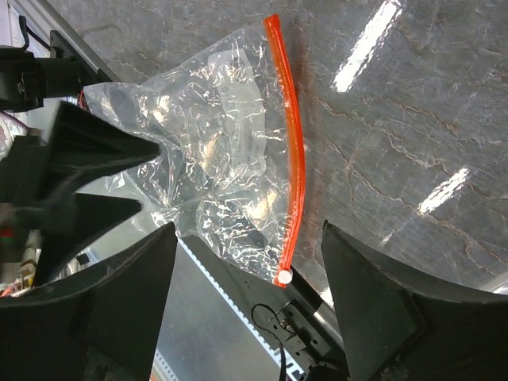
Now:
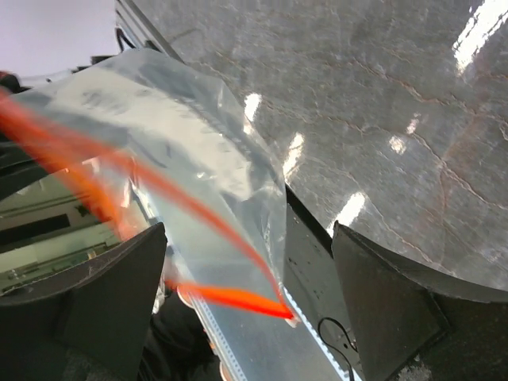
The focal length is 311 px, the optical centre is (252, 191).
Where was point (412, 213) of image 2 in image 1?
[327, 206]
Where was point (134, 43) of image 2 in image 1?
[36, 32]
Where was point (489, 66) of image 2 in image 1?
[380, 91]
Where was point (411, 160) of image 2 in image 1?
[326, 163]
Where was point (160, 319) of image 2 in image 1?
hidden
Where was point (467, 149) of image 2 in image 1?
[367, 154]
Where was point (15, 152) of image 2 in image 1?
out of view
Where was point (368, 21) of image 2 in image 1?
[289, 43]
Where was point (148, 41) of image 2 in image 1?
[53, 31]
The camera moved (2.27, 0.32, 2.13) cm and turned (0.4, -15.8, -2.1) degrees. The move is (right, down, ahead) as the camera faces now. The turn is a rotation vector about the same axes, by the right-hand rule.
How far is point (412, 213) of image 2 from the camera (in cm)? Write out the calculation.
In image 1: (327, 206)
Lens distortion: small
Without the rotation = (327, 206) rotated by (-0.4, 15.8, 2.1) degrees = (426, 215)
Shift in x = 426 − 412 = 14 px
Pixels from centre = 426 − 252 = 174 px
Depth = (focal length × move right − pixels from centre × move ahead) ÷ shift = (311 × 2.27 − 174 × 2.13) ÷ 14 = (705.97 − 370.62) ÷ 14 = 335.35 ÷ 14 = 24.0 cm
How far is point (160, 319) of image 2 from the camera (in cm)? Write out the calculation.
In image 1: hidden, so can't triangulate
Depth ≈ 99.6 cm
